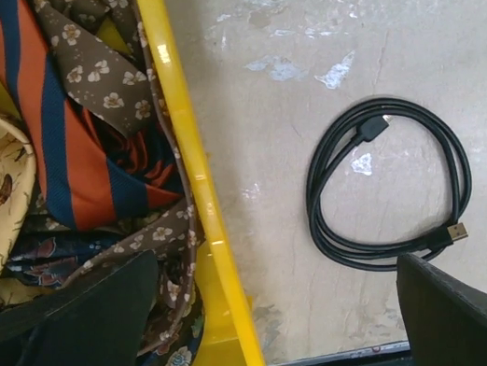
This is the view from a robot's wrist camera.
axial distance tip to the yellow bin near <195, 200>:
7.5 cm
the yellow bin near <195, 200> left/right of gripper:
Left
